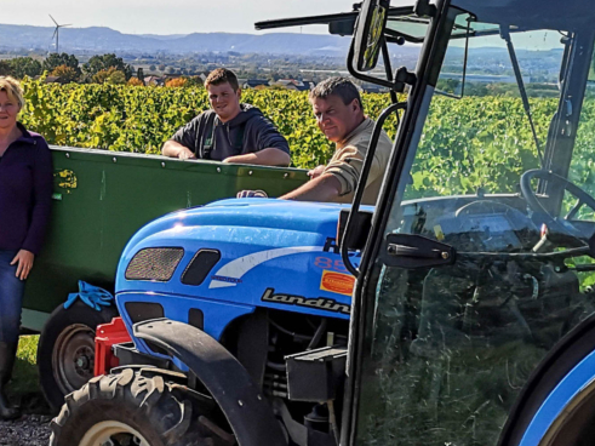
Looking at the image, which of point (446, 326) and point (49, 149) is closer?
point (446, 326)

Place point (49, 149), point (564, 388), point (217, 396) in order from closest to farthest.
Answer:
point (564, 388)
point (217, 396)
point (49, 149)

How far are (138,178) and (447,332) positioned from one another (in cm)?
277

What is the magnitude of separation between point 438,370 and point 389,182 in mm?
530

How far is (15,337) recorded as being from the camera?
5.83 meters

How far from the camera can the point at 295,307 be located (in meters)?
3.71

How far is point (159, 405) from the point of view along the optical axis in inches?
144

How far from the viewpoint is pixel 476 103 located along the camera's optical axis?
10.2ft

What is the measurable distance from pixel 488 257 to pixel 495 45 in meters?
0.56

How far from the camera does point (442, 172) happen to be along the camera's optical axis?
123 inches

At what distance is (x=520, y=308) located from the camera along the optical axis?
3.00 m

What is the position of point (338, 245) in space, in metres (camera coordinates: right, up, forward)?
(0.12, -0.07, 3.37)

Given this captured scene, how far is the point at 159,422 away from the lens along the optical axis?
3.63m

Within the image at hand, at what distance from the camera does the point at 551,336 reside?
295cm

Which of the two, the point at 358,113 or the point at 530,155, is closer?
the point at 530,155

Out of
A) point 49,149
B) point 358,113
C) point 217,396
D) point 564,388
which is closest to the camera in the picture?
point 564,388

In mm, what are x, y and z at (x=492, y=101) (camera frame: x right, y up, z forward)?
(525, 331, 3118)

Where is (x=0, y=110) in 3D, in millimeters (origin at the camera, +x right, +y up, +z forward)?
(-1505, 568, 5608)

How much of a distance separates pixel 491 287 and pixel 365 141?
1.80 m

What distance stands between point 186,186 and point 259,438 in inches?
82.5

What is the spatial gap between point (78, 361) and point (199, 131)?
4.99 feet

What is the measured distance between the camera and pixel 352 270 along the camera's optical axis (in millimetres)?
3447

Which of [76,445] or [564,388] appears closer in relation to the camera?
[564,388]
